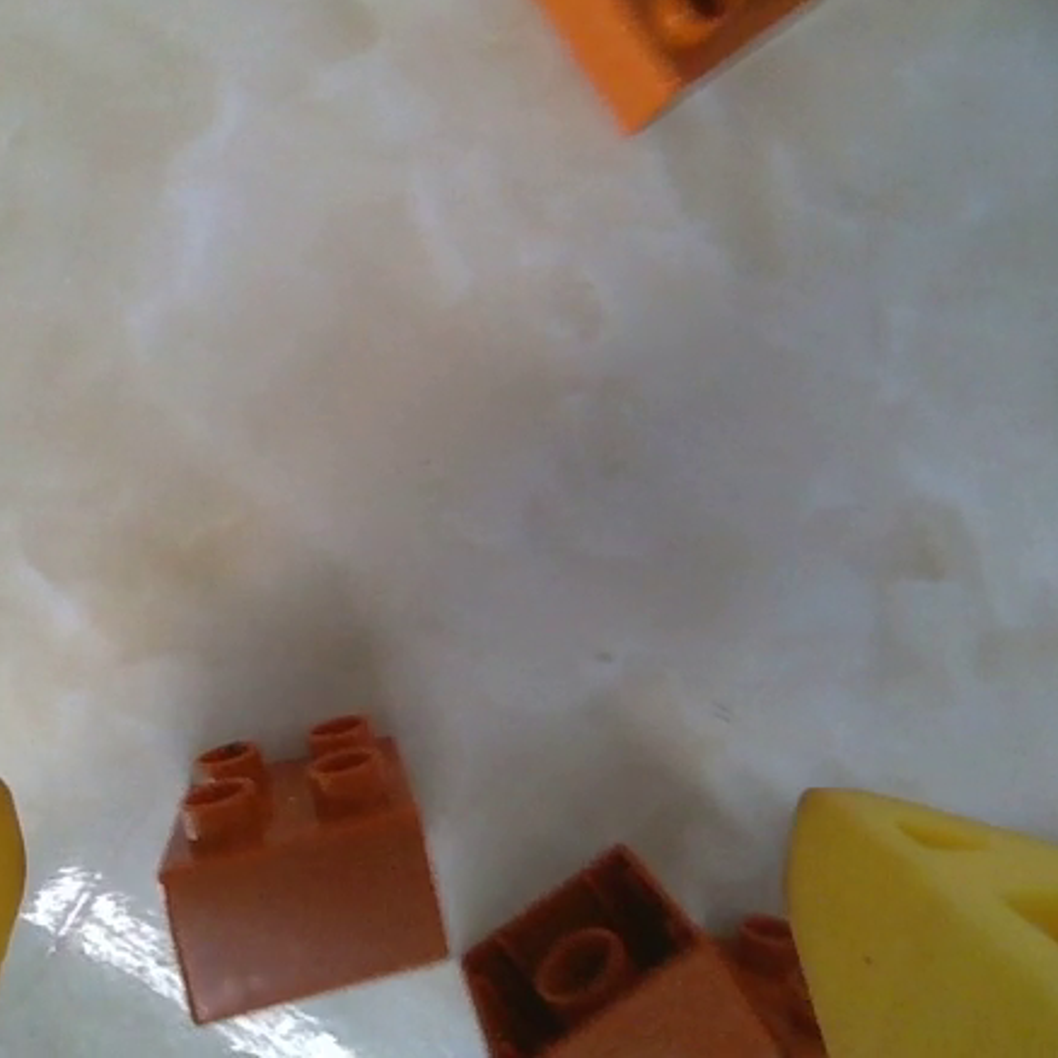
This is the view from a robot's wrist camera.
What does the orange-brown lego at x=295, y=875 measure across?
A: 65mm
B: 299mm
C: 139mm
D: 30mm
D

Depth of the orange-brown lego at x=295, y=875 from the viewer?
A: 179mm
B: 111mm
B

